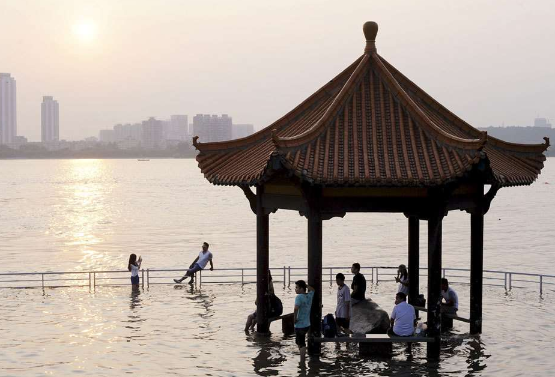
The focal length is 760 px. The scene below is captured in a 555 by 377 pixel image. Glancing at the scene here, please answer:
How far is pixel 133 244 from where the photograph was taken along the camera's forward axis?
215 feet

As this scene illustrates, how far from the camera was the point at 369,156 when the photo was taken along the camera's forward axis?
55.2ft

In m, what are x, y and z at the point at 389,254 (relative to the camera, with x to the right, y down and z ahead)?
(8.69, 5.15, 59.07)

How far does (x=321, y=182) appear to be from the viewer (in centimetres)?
1605

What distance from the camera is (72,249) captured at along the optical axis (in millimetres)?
62533

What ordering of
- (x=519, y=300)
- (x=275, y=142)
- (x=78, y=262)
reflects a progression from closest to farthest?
(x=275, y=142)
(x=519, y=300)
(x=78, y=262)

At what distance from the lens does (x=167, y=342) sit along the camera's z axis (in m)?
19.4

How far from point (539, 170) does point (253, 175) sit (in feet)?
24.8

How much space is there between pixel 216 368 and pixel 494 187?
309 inches

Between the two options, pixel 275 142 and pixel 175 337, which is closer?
pixel 275 142

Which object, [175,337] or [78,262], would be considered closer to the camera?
[175,337]

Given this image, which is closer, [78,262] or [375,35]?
[375,35]

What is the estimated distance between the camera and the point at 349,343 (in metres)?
18.8

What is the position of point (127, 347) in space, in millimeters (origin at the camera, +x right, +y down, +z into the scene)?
(-3694, 3931, 18775)

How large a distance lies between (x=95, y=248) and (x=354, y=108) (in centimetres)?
4882

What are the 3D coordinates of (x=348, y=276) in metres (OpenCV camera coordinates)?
(3.36, 4.19, 36.27)

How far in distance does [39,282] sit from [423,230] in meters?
42.7

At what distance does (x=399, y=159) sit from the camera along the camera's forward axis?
16.7 meters

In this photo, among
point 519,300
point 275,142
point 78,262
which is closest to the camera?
point 275,142

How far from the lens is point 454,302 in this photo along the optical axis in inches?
783

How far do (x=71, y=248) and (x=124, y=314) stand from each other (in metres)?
42.0

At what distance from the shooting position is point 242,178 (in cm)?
1753

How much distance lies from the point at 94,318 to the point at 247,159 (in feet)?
23.6
